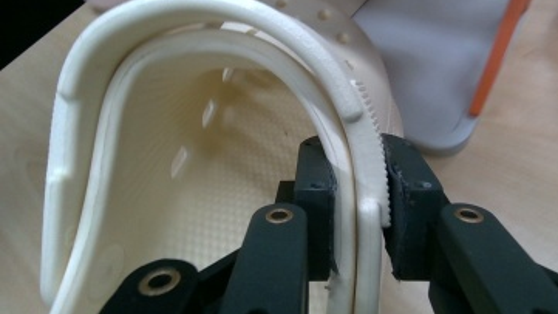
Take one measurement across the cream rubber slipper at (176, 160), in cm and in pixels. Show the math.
Actual span: about 9.1 cm
Edges: (48, 160), (382, 160)
Span in the image = 382 - 48 = 334 px
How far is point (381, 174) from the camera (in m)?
0.086
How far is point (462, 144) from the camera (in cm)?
21.5
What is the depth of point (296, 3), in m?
0.163
